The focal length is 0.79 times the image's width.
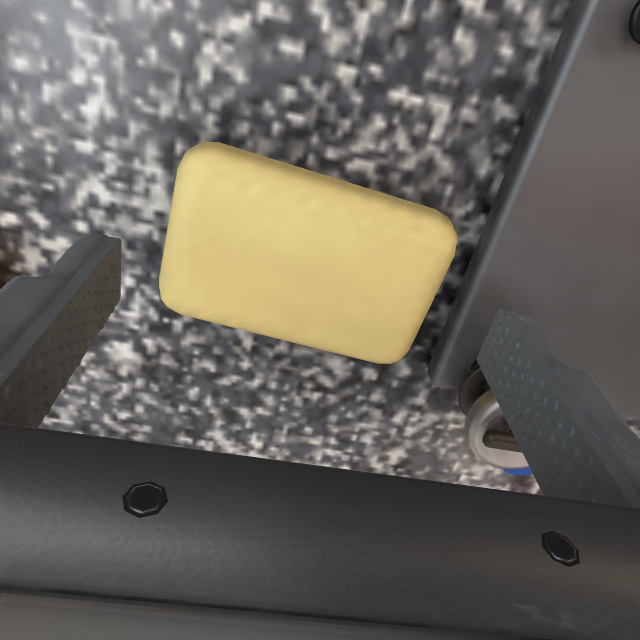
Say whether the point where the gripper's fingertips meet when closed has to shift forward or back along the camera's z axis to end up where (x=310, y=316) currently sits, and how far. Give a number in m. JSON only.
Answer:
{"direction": "forward", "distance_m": 0.051}

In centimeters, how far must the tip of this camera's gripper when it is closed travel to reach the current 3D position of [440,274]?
6.8

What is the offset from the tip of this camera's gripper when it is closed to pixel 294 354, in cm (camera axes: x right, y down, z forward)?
(-1.0, 2.2, 9.6)

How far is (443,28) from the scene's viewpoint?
0.179m

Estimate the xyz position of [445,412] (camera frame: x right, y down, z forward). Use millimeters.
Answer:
(66, 49, 269)

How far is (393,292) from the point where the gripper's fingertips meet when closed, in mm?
55

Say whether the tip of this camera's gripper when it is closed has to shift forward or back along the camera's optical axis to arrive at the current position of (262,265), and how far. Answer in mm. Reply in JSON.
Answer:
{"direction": "forward", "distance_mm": 39}

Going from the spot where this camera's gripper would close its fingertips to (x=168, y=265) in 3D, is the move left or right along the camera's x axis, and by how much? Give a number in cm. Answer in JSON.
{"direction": "left", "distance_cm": 5.6}

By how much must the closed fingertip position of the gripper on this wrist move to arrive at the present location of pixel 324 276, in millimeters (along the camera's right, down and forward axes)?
(4, -12, 42)

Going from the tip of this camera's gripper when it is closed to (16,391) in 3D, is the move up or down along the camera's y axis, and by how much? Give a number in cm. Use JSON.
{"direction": "down", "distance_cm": 1.8}

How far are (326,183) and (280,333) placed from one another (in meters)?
0.063

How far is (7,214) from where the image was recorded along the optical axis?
211 millimetres

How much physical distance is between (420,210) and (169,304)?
104 mm

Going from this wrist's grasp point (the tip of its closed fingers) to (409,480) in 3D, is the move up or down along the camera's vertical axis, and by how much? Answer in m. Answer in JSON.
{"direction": "down", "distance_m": 0.026}

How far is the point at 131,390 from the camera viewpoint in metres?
0.258

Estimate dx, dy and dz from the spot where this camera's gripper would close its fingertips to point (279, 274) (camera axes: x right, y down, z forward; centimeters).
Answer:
(-1.3, -1.2, 4.1)

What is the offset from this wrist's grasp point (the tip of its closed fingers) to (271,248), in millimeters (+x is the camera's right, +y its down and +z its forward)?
(-16, -21, 35)

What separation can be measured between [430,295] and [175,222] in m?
0.101

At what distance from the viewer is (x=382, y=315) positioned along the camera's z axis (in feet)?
0.668

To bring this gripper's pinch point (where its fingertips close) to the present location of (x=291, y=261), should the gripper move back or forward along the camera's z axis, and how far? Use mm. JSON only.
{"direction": "forward", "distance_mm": 38}
